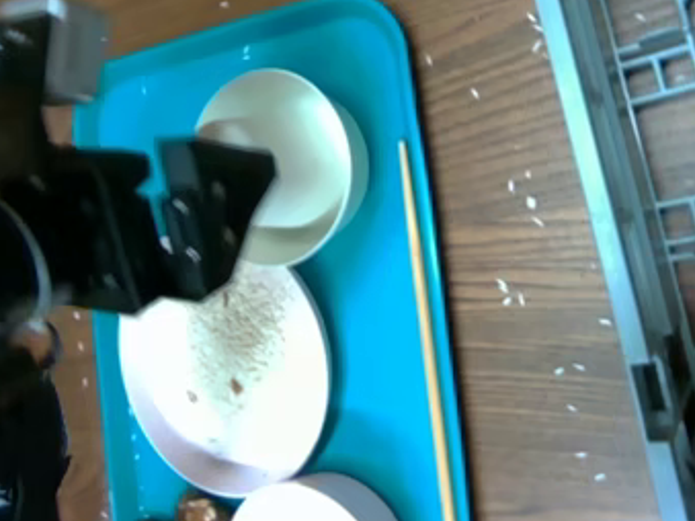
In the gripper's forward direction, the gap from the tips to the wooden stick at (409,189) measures 28 cm.
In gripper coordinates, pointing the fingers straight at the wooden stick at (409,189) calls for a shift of 2 cm to the right and 11 cm down.
